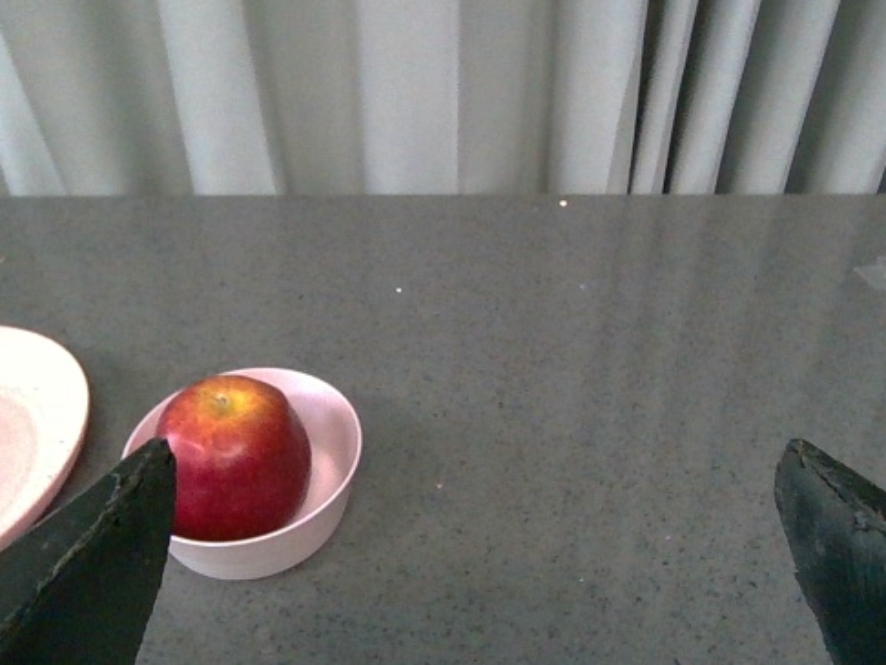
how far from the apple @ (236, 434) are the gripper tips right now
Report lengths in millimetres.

256 mm in a straight line.

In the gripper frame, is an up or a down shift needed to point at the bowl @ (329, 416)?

Go down.

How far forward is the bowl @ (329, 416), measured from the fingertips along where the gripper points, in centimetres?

Roughly 23.7 cm ahead of the tips.

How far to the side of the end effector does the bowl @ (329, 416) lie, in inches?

2.2 in to the left or so.

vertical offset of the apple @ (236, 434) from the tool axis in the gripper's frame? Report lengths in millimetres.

Go 154 mm down.

